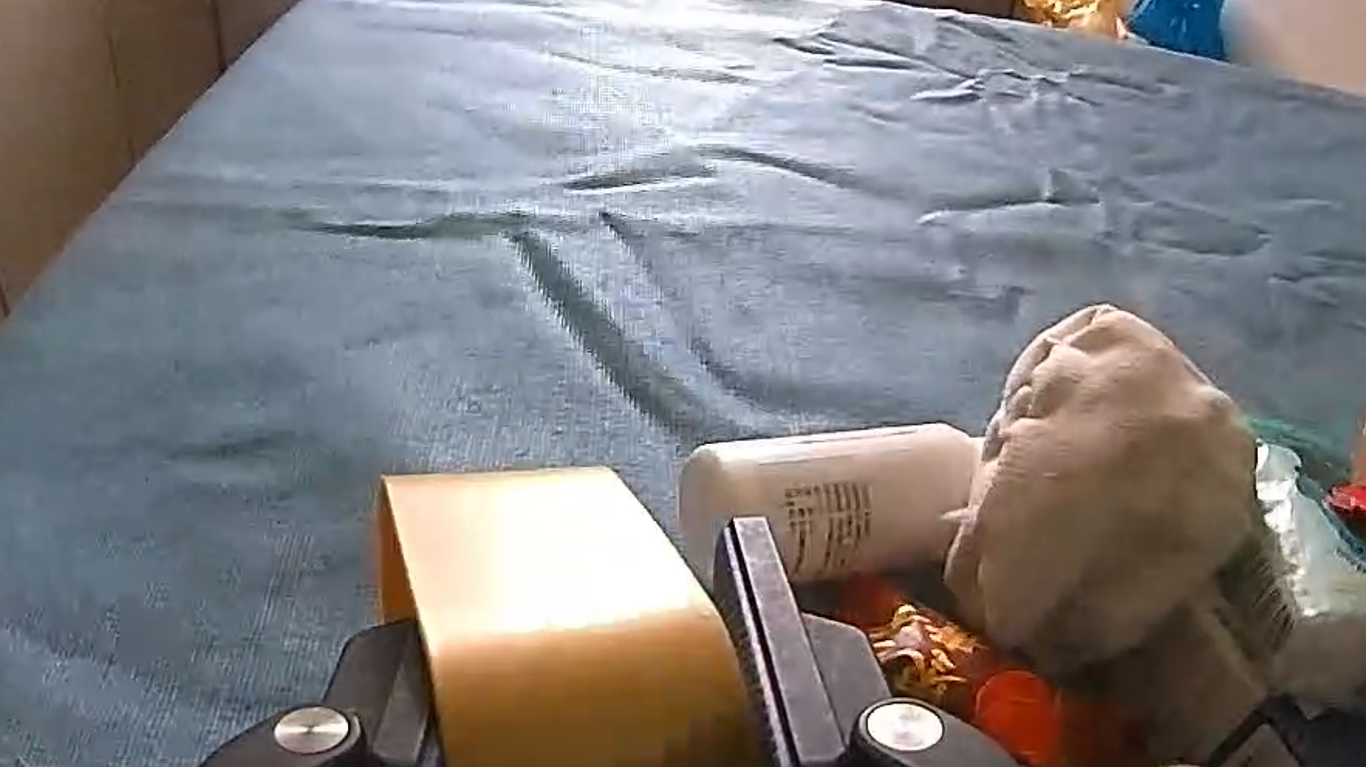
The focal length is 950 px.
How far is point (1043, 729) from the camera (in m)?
0.128
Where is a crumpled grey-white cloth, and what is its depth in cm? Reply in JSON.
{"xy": [1096, 495], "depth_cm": 13.8}
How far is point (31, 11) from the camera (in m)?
1.026
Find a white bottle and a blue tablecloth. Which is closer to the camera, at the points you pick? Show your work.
White bottle: pixel (833, 487), depth ≈ 17.3 cm
Blue tablecloth: pixel (616, 232), depth ≈ 29.7 cm
Compare the depths: 17.3 < 29.7
Closer to the camera: white bottle
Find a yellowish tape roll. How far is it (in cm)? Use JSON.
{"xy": [570, 758], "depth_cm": 8.1}
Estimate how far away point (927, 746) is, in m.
0.074
